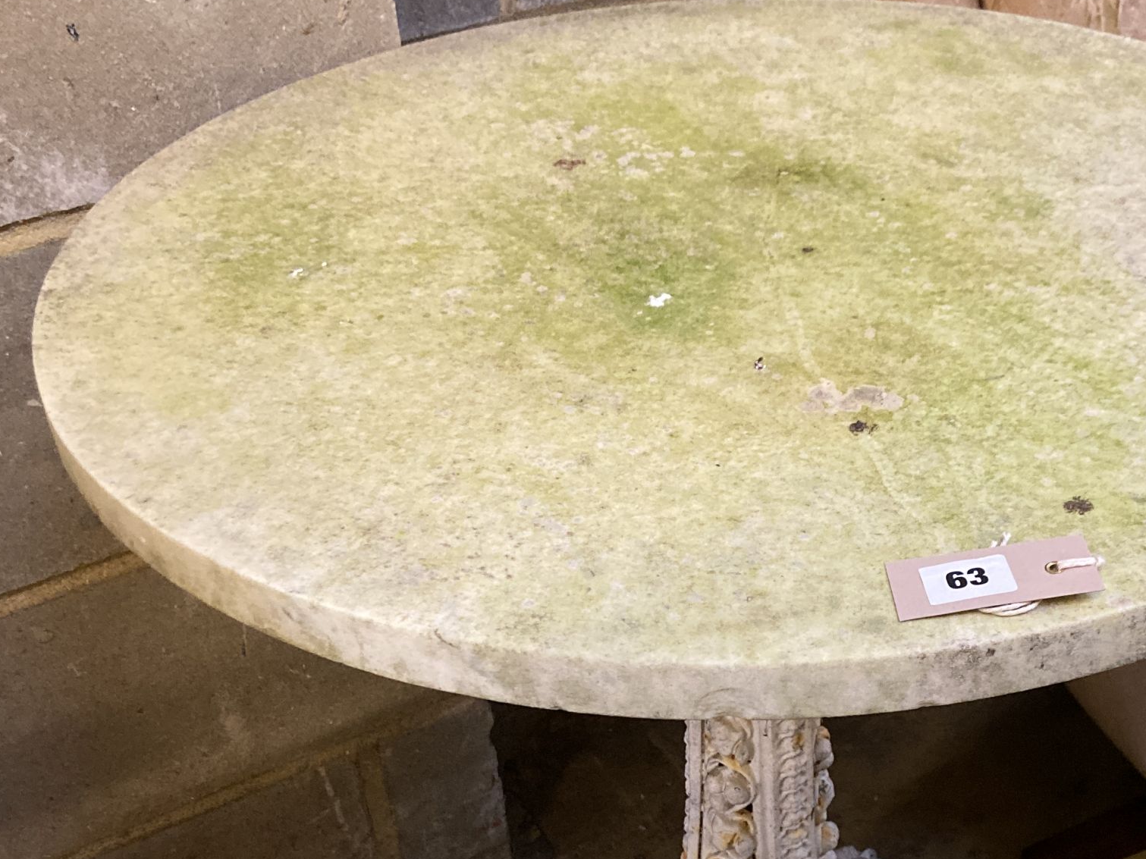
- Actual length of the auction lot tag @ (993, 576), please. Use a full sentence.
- The longest visible dimension of the auction lot tag @ (993, 576) is 0.10m.
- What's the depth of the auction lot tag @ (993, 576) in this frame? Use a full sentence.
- The estimated depth of the auction lot tag @ (993, 576) from the camera is 1.03m.
